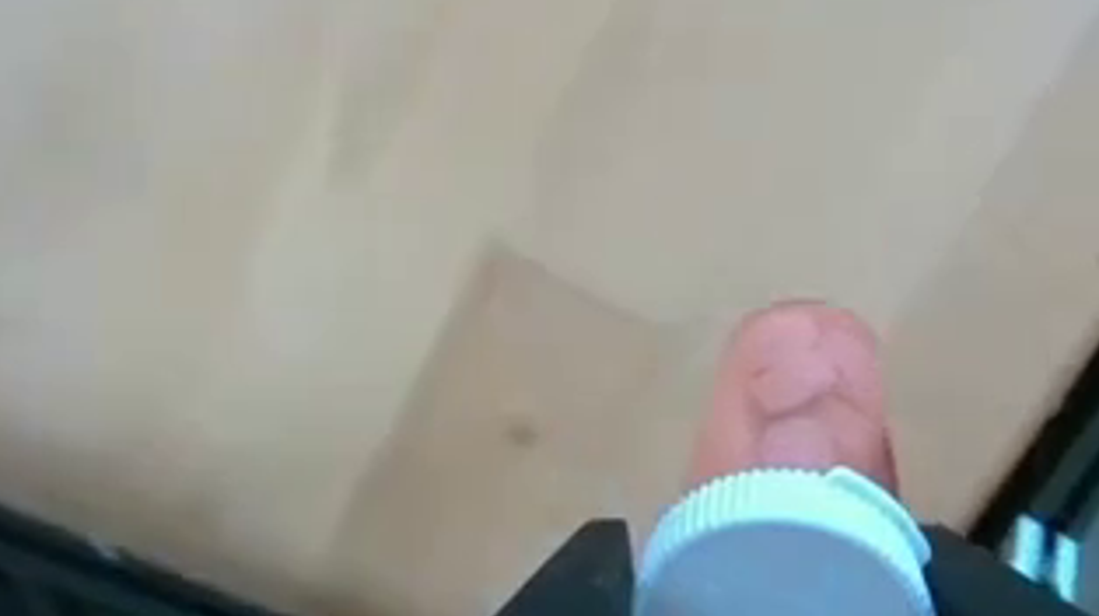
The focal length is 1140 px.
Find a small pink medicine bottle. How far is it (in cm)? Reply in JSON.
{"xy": [789, 393], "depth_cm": 13.6}
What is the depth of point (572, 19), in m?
0.237
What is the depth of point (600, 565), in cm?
9.4
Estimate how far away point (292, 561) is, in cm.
28.1
